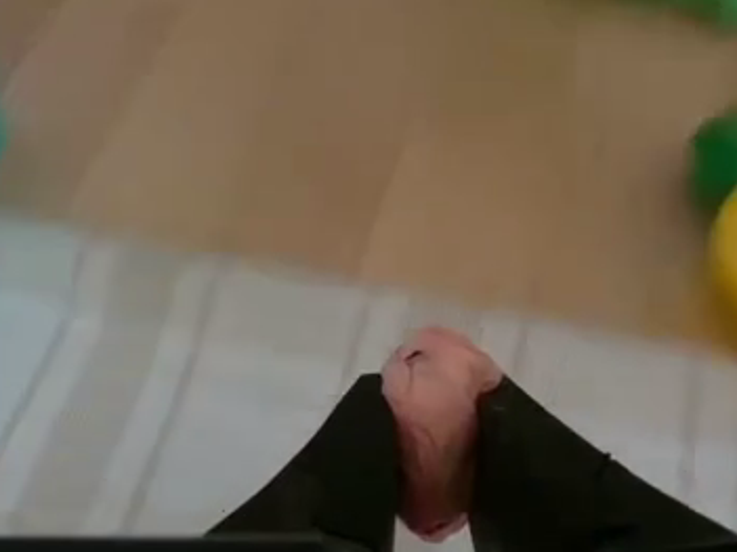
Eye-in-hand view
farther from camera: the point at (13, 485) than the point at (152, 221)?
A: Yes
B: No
B
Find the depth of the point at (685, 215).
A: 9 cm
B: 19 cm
B
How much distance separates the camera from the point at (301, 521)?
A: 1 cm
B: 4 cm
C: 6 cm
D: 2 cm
C
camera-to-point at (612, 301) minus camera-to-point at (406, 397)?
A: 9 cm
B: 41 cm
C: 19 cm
A
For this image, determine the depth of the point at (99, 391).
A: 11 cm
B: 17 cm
B
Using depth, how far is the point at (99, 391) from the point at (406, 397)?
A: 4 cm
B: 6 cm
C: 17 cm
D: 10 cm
D
